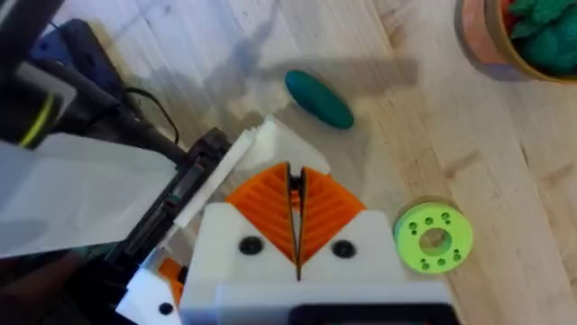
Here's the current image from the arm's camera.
Is the distance from the camera to pixel <544, 162> smaller than the distance from the camera to pixel <214, 273>?
no
depth check: pixel <96, 46> beyond pixel <156, 246>?
yes
Find the distance between the vegetable at <318, 99> and the camera. No need to be exact.
about 35 centimetres
